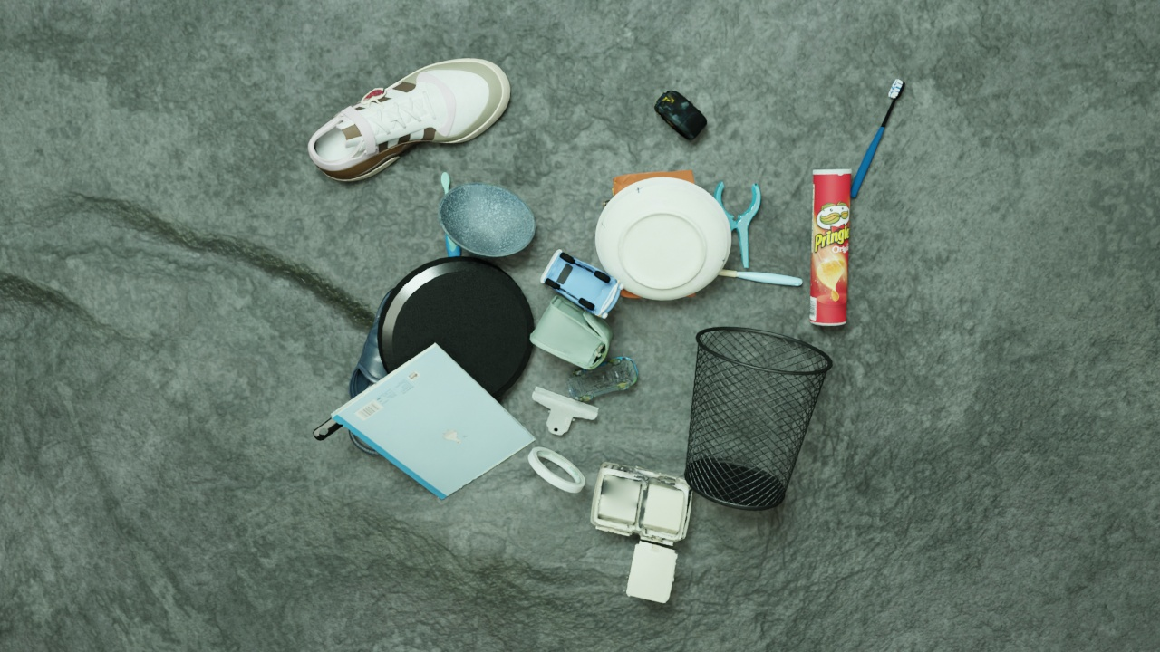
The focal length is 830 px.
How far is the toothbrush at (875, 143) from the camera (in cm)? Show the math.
Opposite edges: (900, 79), (850, 196)
Physical span across the line of sight ≈ 17.6 cm
Span in the image = sqrt((900 - 850)^2 + (196 - 79)^2) = 127 px
Distance from the camera = focal length * physical span / span in the image = 830 * 17.6 / 127 = 115.0 cm
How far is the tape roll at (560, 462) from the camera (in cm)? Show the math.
Opposite edges: (529, 452), (583, 487)
Physical span across the line of sight ≈ 9.5 cm
Span in the image = sqrt((583 - 529)^2 + (487 - 452)^2) = 64 px
Distance from the camera = focal length * physical span / span in the image = 830 * 9.5 / 64 = 123.2 cm
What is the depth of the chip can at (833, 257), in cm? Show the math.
Opposite edges: (834, 169), (829, 326)
Physical span across the line of sight ≈ 22.1 cm
Span in the image = sqrt((834 - 829)^2 + (326 - 169)^2) = 157 px
Distance from the camera = focal length * physical span / span in the image = 830 * 22.1 / 157 = 116.8 cm
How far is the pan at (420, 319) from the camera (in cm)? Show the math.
Opposite edges: (363, 348), (532, 346)
Physical span across the line of sight ≈ 23.8 cm
Span in the image = sqrt((532 - 363)^2 + (348 - 346)^2) = 169 px
Distance from the camera = focal length * physical span / span in the image = 830 * 23.8 / 169 = 116.9 cm
